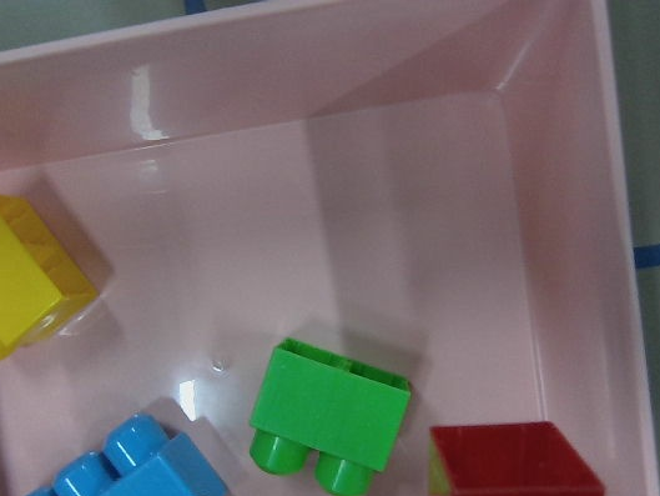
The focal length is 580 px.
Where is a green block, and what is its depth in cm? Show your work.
Position in the image: (328, 412)
Edges: (258, 397), (394, 445)
Size in pixels = √((394 - 258)² + (445 - 397)²) = 144 px
Actual size ≈ 6.4 cm
Depth = focal length · actual size / size in pixels = 580 · 6.4 / 144 = 25.8 cm
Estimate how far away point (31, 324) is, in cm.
26.5
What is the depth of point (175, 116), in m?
0.256
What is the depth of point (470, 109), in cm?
27.6
